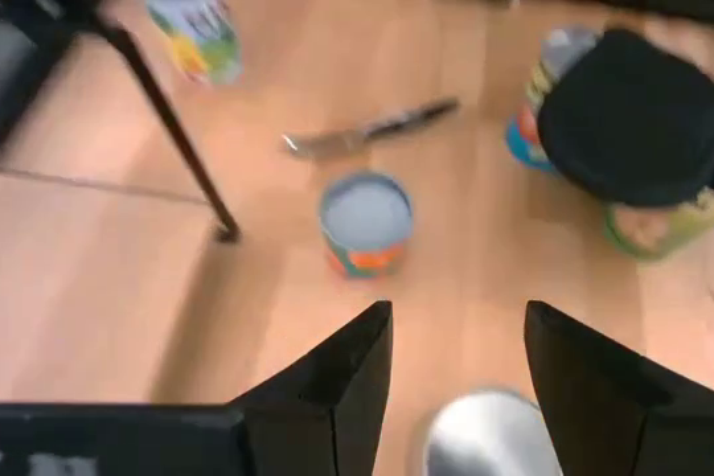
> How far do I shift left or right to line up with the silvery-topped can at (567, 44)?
Should be 10.3 cm to the right.
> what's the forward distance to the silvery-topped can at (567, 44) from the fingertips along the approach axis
Something like 25.8 cm.
